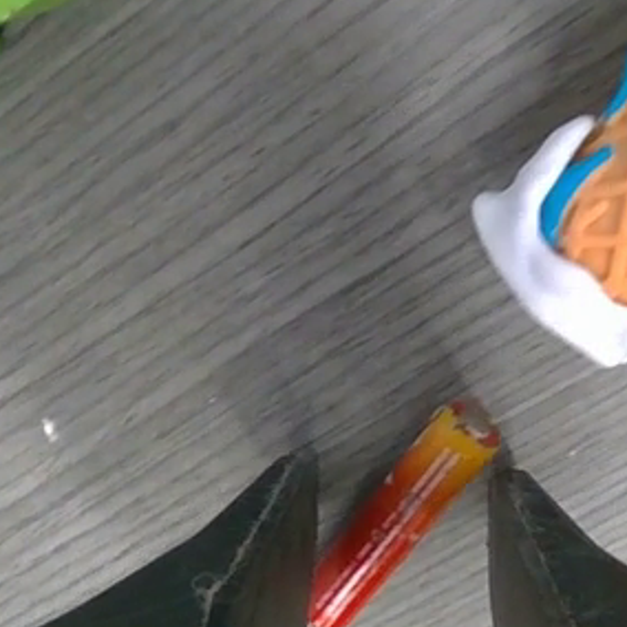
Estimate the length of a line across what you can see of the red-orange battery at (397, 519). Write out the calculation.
Real size ≈ 1.1 cm
Edge pixels: (369, 494), (422, 540)
Size in the image = √((422 - 369)² + (540 - 494)²) = 70 px
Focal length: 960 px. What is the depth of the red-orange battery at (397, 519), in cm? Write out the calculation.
Depth = focal length · real size / size in the image = 960 · 1.1 / 70 = 15.1 cm
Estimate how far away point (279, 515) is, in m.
0.118
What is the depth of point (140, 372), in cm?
14.4
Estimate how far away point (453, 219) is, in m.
0.134
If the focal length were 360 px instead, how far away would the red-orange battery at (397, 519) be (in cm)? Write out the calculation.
Depth = focal length · real size / size in the image = 360 · 1.1 / 70 = 5.7 cm
